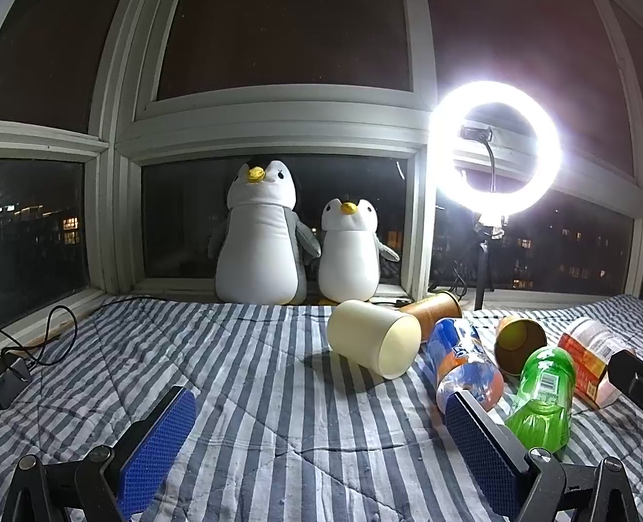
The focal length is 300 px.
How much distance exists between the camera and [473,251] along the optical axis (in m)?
0.588

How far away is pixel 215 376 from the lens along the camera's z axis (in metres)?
0.308

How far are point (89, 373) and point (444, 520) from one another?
39.9 centimetres

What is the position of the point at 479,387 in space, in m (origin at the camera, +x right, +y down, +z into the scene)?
(0.141, 0.108, 0.226)

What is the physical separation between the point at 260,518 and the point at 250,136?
61.8 cm

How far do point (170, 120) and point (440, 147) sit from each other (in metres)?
0.566

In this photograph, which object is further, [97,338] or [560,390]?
[97,338]

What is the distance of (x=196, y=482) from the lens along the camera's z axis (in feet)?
0.521

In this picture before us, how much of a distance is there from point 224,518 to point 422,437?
17.4 cm

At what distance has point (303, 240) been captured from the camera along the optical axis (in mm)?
574

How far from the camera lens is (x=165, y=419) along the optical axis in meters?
0.079

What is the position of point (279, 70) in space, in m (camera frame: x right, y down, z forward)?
(-0.092, -0.431, 0.580)

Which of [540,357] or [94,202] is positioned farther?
[94,202]

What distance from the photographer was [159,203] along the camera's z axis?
672 mm

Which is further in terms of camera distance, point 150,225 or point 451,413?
point 150,225

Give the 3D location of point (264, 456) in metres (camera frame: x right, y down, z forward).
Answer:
(-0.045, 0.149, 0.196)

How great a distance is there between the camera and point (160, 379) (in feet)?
0.936

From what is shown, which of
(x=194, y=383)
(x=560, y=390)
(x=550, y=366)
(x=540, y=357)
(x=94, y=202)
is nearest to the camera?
(x=560, y=390)

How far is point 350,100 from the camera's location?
0.563 metres

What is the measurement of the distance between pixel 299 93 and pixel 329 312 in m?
0.444

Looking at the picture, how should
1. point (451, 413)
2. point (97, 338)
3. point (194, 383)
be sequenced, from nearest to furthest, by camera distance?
point (451, 413), point (194, 383), point (97, 338)

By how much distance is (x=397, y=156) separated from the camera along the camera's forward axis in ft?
2.040

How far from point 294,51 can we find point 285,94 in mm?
134
